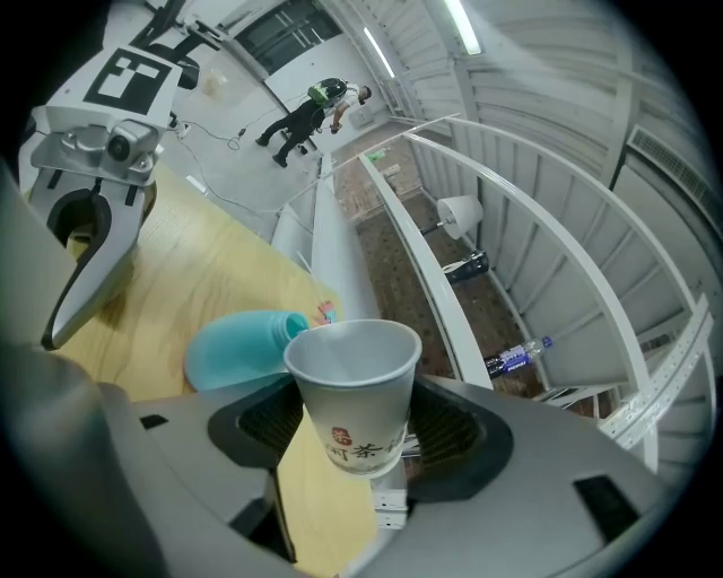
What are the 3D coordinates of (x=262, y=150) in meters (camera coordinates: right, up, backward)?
(-1.254, 1.840, -1.709)

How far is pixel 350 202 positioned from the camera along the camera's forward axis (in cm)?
217.3

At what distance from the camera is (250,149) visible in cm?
148.0

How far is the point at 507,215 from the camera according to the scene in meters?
0.54

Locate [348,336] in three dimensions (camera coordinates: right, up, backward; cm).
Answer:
(-0.6, -3.0, -10.5)

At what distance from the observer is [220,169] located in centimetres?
102.8

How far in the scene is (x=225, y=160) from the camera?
1.09m

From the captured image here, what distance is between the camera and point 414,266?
1.20m

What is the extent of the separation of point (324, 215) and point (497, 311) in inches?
47.94

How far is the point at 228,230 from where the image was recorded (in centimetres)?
23.4

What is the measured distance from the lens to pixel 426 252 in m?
0.49

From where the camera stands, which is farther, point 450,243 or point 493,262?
point 450,243

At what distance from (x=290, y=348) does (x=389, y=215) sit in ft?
5.84

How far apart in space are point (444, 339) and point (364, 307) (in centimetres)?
49.2

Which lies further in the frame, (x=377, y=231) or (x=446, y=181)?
(x=377, y=231)

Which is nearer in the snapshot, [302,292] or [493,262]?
[302,292]

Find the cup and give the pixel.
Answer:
(356, 390)

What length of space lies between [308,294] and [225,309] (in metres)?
0.20
